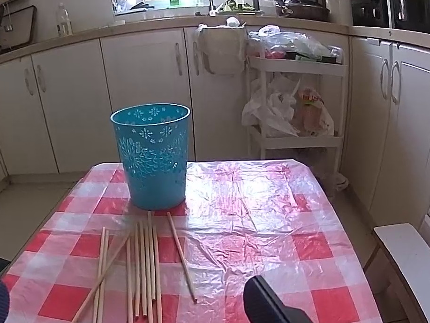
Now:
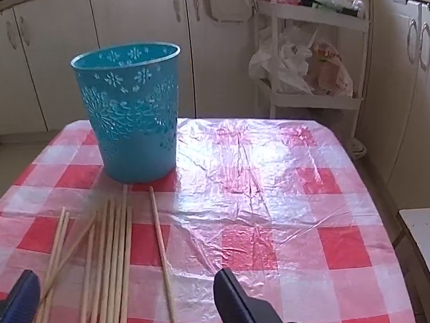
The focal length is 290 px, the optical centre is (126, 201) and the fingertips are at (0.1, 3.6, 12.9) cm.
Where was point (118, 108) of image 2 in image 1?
[147, 154]
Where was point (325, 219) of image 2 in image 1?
[297, 229]
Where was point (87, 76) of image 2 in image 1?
[125, 130]
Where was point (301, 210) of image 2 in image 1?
[279, 224]
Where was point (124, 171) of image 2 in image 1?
[147, 201]
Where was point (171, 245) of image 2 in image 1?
[187, 250]
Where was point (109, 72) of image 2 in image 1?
[142, 127]
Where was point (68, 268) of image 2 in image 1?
[114, 267]
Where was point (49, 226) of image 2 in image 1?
[93, 240]
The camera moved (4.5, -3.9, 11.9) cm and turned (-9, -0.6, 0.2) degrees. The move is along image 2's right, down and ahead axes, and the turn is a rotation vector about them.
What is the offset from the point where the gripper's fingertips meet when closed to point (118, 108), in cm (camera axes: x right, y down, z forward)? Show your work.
Match in image 1: (147, 154)
Lens distortion: small
Corrected for the turn = (147, 154) rotated by (9, 0.6, -0.2) degrees = (151, 105)
Disparity in x = 151 - 118 = 33 px
Pixels from centre = 151 - 126 = 25 px
Depth = (focal length * move right - pixels from centre * move ahead) / disparity = (290 * 4.5 - 25 * 11.9) / 33 = (1305 - 297.5) / 33 = 1007.5 / 33 = 30.5 cm
Right of the camera: about -0.9 cm
Down from the camera: about -10.2 cm
From the fingertips = (right, down, depth) - fingertips = (-0.9, -10.2, 30.5) - (0.1, 3.6, 12.9) = (-1.0, -13.8, 17.6) cm
Between the fingers? no
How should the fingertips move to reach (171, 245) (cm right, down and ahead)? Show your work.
Match in image 1: (187, 250)
Lens distortion: small
Corrected for the turn = (187, 250) rotated by (9, 0.6, -0.2) degrees = (189, 204)
Disparity in y = 204 - 245 = -41 px
Pixels from centre = 204 - 201 = 3 px
Depth = (focal length * move down - pixels from centre * move ahead) / disparity = (290 * (-3.9) - 3 * 11.9) / (-41) = (-1131 - 35.7) / (-41) = -1166.7 / (-41) = 28.5 cm
Right of the camera = (x - centre x) * depth / focal length = (171 - 126) * 28.5 / 290 = 4.4 cm
Down from the camera = (y - centre y) * depth / focal length = (245 - 201) * 28.5 / 290 = 4.3 cm
From the fingertips = (right, down, depth) - fingertips = (4.4, 4.3, 28.5) - (0.1, 3.6, 12.9) = (4.3, 0.7, 15.6) cm
Between the fingers? no
